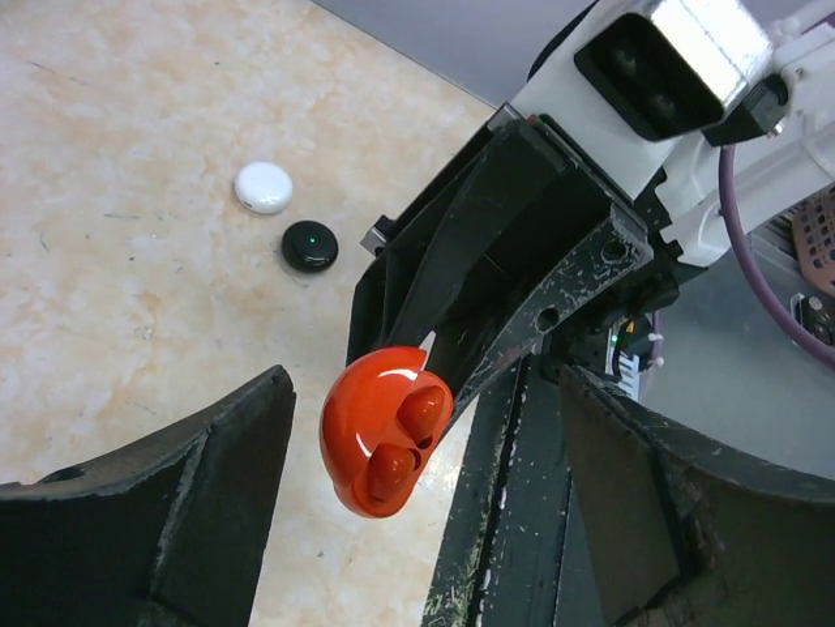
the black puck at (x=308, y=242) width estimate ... 5 cm
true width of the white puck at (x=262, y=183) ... 5 cm
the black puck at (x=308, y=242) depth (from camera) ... 43 cm
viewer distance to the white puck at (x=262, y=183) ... 44 cm
